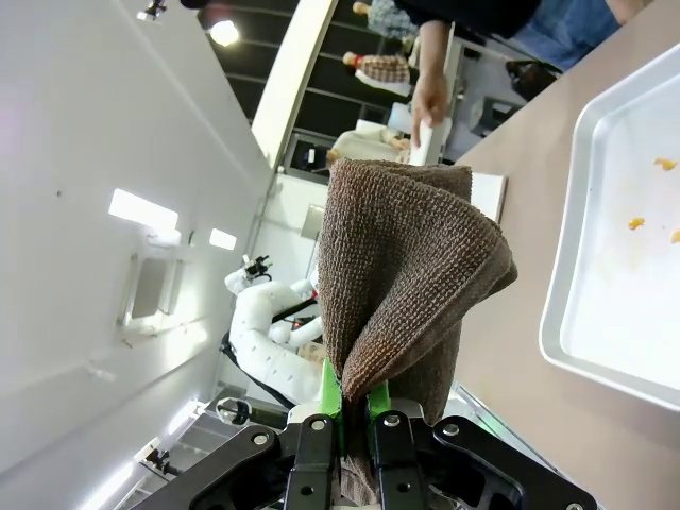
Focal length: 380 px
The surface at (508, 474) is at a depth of 0.08m.
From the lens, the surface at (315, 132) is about 6.12m away.
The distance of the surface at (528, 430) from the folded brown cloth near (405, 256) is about 0.46m.
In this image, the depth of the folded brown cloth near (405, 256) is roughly 0.12m.
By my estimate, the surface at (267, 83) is 5.63m from the camera.
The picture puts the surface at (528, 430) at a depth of 0.45m.
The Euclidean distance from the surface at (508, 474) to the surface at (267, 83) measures 6.37m.
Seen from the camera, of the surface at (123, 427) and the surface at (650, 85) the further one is the surface at (123, 427).
